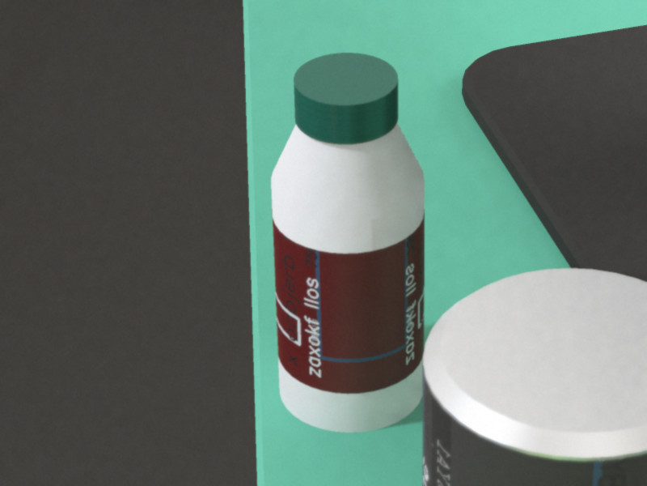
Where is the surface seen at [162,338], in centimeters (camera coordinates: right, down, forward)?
(-14.6, 8.6, 209.0)

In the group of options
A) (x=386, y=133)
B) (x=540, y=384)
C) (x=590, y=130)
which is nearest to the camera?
(x=540, y=384)

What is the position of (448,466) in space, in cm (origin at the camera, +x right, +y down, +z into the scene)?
(3.0, 5.3, 55.2)

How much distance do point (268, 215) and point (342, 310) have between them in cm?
13.2

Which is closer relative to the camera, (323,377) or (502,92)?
(323,377)

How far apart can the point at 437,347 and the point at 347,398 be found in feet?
0.470

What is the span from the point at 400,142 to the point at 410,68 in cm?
22.4

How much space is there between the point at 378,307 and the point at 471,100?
0.190m

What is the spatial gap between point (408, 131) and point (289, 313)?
17.6 cm

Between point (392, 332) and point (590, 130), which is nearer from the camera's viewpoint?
point (392, 332)

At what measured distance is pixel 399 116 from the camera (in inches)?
33.81

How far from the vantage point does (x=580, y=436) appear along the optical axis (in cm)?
52.8

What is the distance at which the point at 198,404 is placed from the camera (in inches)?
79.08

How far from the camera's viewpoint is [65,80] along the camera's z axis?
247.9 cm

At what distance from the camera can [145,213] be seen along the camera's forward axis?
2.261 meters

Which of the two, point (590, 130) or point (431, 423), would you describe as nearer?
point (431, 423)

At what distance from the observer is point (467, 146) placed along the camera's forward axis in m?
0.840

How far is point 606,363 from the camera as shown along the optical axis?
550 millimetres

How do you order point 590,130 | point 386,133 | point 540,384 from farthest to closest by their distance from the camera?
1. point 590,130
2. point 386,133
3. point 540,384

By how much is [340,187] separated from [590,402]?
145mm

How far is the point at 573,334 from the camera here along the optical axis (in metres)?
0.560

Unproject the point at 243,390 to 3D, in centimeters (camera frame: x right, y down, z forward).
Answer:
(-7.0, 12.9, 202.4)

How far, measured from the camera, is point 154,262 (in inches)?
86.27
